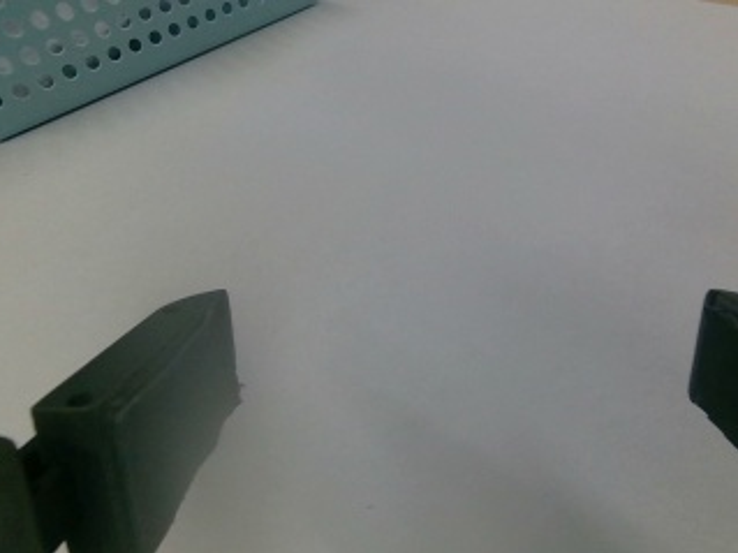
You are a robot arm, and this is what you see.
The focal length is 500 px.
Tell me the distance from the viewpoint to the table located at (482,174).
Roughly 0.232 m.
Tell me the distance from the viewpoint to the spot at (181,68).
Roughly 0.371 m.
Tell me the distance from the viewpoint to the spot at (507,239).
Roughly 0.199 m.
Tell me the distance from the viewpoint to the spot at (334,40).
Roughly 0.370 m.
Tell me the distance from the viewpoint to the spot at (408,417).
Roughly 0.153 m.
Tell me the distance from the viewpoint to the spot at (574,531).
Roughly 0.123 m.
